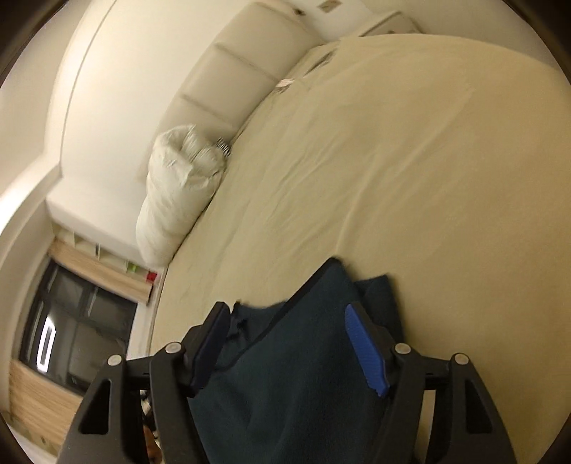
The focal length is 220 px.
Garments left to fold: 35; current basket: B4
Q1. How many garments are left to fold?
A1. 35 garments

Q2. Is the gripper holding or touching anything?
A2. Its fingers are over a dark piece of fabric, but it isn't clear whether they are touching it.

Q3. Along the viewing direction, how far away is the dark teal garment at x=296, y=364?
A3. The range from the camera to the dark teal garment at x=296, y=364 is 17.3 cm.

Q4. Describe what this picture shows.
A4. A tilted view of a room shows black gripper fingers over dark fabric on a wide tan surface, with a bunched white bundle further back.

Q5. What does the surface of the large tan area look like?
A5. It looks mostly plain and smooth, with no bold pattern.

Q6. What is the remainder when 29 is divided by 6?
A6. The remainder is 5.

Q7. From where this photo was taken, how far away is point x=249, y=293?
A7. From the lens, point x=249, y=293 is about 34.7 cm away.

